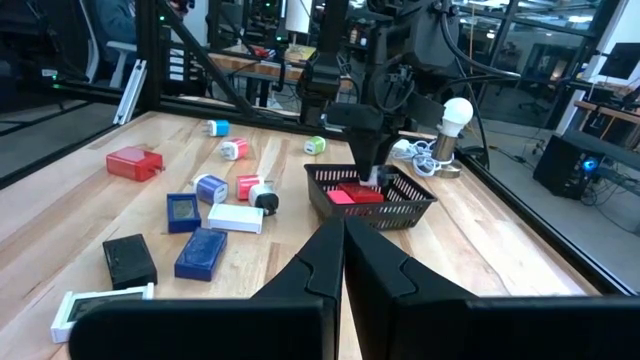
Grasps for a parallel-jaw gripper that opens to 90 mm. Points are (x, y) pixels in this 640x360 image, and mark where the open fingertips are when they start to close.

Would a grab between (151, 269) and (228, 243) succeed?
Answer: No

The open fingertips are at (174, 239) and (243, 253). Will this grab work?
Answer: Yes

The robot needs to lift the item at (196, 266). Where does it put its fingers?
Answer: [[175, 252], [230, 261]]

